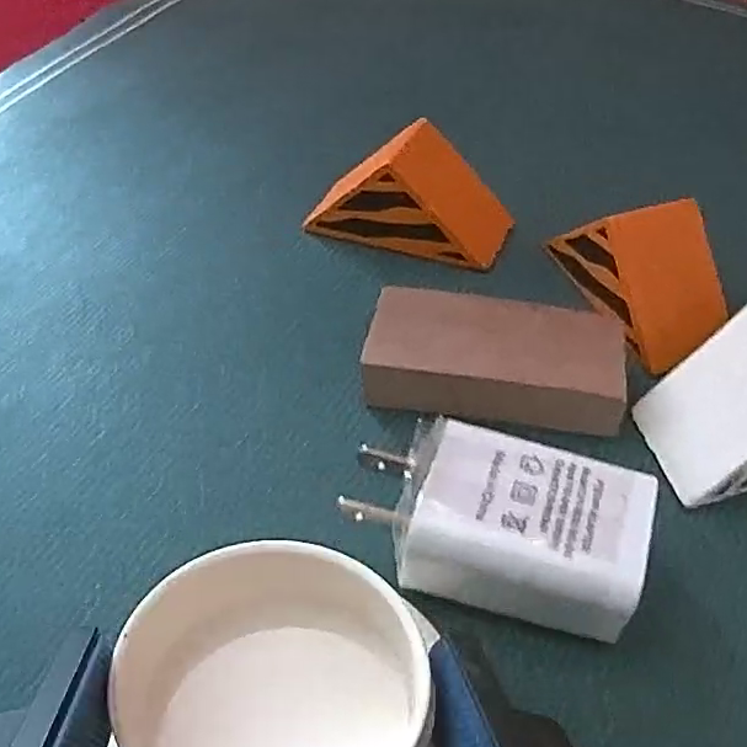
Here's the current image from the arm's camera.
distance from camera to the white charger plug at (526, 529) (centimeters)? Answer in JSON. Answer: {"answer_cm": 12.6}
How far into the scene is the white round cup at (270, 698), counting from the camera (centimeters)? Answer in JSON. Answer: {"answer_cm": 11.7}
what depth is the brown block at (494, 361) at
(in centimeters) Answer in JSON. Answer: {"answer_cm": 16.3}
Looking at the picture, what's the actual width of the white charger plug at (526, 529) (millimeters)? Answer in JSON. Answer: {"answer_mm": 32}
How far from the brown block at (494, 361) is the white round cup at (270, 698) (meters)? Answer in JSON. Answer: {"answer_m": 0.090}
